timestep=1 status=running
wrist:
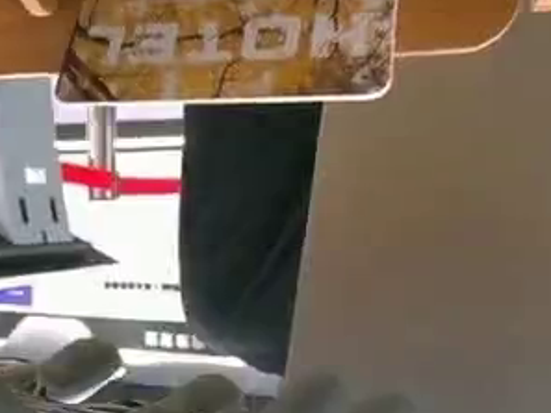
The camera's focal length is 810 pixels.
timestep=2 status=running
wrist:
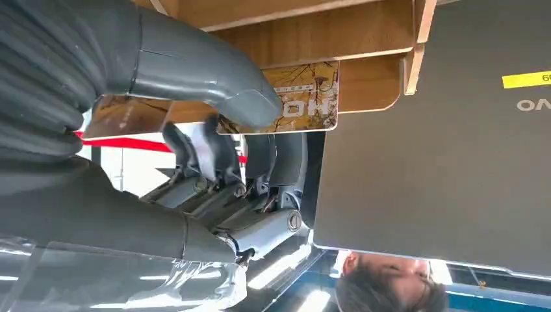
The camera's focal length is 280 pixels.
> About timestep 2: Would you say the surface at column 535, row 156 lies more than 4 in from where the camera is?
yes
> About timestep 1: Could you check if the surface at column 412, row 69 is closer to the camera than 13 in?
yes
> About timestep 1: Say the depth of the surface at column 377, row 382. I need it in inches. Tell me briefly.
Maybe 8.4 in.
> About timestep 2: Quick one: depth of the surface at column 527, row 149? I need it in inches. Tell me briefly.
7.0 in.
